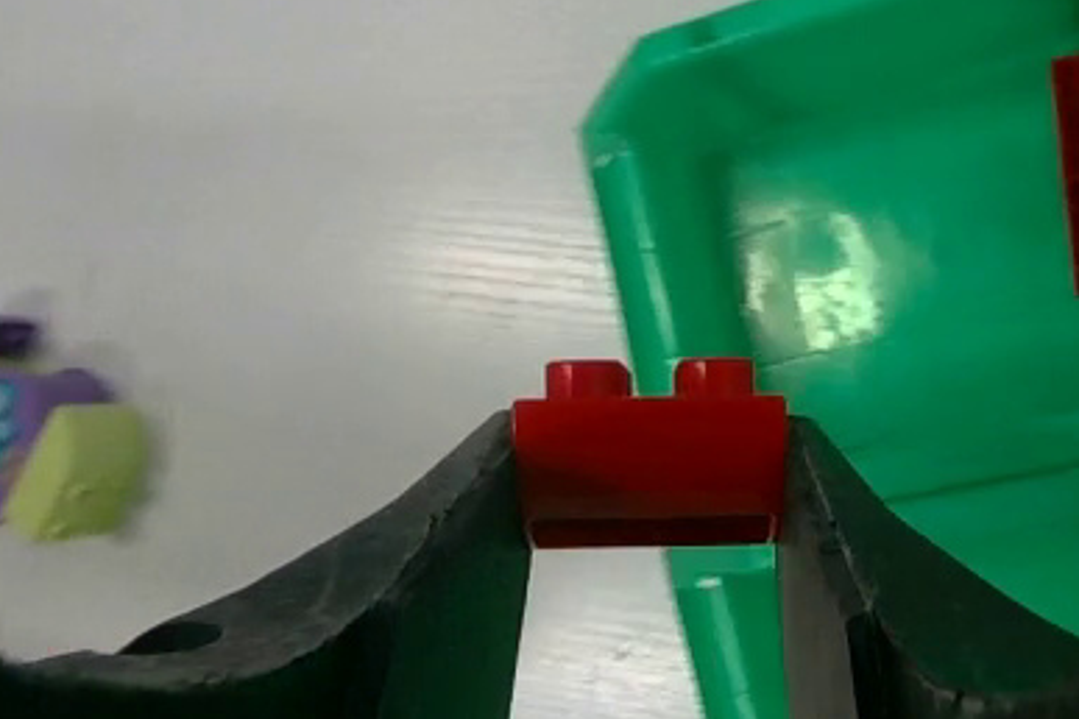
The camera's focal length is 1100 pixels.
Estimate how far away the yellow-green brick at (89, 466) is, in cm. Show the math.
Actual size ≈ 5.2 cm
Endpoints: (53, 540), (120, 405)
Apparent size = √((120 − 53)² + (540 − 405)²) = 151 px
Depth = focal length × actual size ÷ apparent size = 1100 × 5.2 ÷ 151 = 37.9 cm
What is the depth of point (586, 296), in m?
0.352
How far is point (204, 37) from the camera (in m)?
0.409
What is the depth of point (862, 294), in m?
0.319
